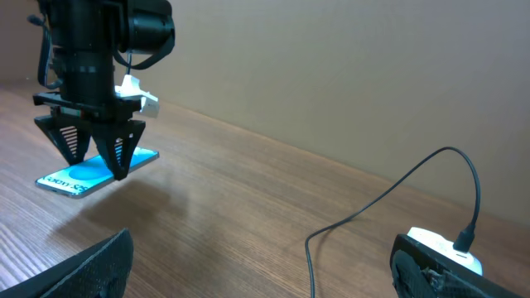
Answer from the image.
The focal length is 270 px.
- If the hand keeps moving straight where it points, how far until the fingertips are level with the phone (mm)?
- About 202 mm.
